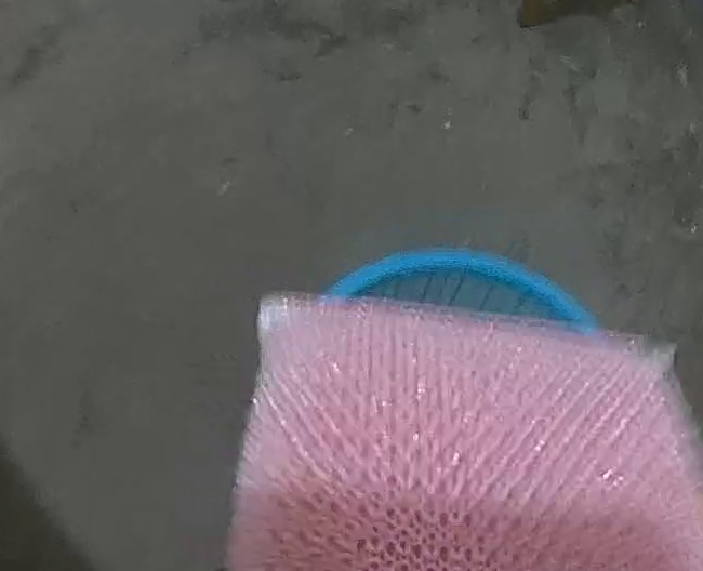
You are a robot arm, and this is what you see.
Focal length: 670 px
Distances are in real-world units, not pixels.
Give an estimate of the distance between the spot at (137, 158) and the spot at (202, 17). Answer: About 23.1 centimetres.
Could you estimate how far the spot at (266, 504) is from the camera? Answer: About 8.6 centimetres.
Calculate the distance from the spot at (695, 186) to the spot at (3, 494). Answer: About 89.0 centimetres.
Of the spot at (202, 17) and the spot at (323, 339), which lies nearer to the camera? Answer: The spot at (323, 339).
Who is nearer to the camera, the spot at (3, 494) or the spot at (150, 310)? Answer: The spot at (3, 494).
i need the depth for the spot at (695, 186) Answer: About 80.4 centimetres.
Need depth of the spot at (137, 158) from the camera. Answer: About 70.9 centimetres.
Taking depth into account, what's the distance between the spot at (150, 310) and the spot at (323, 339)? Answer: About 56.8 centimetres.
